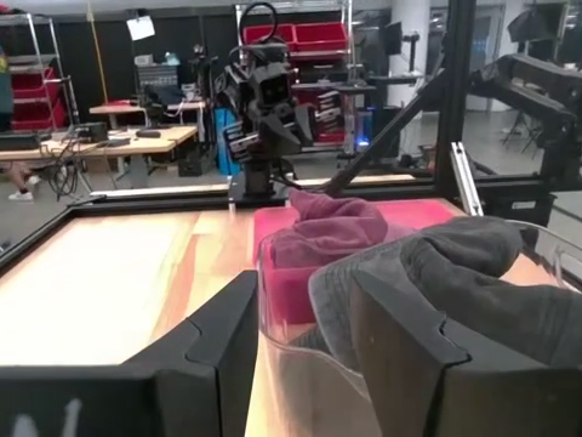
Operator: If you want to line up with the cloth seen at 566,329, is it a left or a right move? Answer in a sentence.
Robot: I'm going with right.
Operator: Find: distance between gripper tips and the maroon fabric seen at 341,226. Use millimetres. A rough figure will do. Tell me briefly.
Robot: approx 314 mm
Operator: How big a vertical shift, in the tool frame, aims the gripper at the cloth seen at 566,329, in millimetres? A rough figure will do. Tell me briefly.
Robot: Just 82 mm down.
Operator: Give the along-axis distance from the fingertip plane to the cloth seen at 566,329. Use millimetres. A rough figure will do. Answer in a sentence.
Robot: The cloth seen at 566,329 is 99 mm ahead.
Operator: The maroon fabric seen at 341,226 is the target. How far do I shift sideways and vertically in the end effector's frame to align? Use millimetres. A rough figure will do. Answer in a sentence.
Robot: It's 64 mm right and 90 mm down.
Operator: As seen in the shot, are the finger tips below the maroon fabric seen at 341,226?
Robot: Yes.
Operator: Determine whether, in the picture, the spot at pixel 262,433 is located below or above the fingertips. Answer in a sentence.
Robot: In the picture, the spot at pixel 262,433 is below the fingertips.
